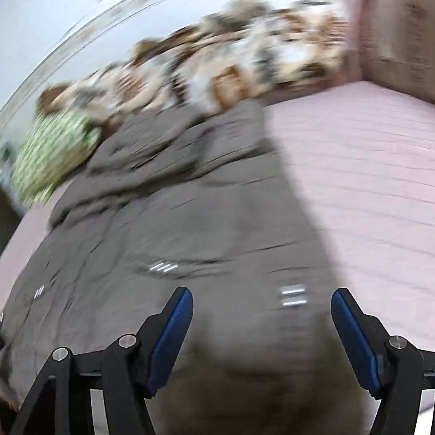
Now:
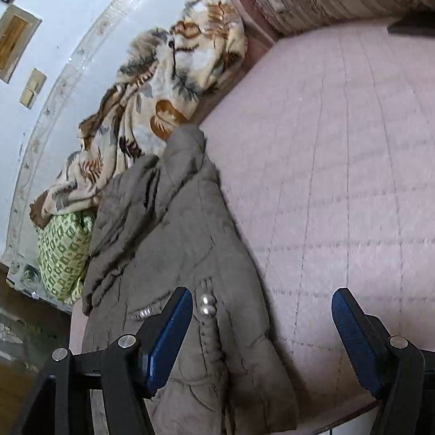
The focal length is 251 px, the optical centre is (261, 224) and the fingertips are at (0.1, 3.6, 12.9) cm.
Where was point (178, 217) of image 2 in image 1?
[230, 185]
